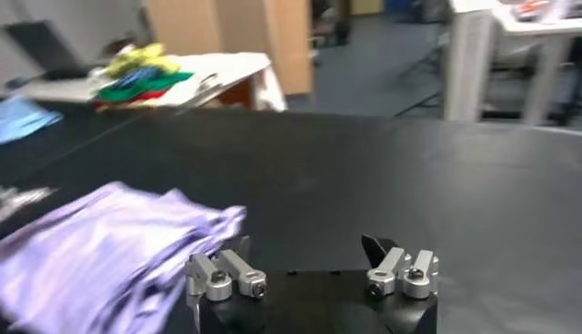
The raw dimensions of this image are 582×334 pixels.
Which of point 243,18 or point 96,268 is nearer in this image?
point 96,268

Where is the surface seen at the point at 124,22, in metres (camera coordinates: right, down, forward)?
(-2.079, -1.843, 3.649)

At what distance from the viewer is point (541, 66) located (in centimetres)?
116.0

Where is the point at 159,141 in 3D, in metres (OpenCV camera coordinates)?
(-0.300, -0.069, 0.671)

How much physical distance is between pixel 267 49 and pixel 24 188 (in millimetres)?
1970

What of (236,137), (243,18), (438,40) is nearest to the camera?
(236,137)

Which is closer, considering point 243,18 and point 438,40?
point 243,18

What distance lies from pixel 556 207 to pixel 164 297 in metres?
0.460

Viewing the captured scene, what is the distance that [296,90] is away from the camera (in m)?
2.804

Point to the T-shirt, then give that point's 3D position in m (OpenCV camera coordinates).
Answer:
(100, 245), at (-0.221, 0.085, 0.341)

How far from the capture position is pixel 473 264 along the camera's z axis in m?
0.304

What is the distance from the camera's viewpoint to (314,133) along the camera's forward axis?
0.590 metres

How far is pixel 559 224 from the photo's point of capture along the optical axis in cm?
33.1

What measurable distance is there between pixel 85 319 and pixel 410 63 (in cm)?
381.7

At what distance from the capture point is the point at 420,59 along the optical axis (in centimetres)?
357.5

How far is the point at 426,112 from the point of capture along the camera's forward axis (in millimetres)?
2357

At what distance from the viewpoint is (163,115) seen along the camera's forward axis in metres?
0.805

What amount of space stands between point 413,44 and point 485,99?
6.847 ft
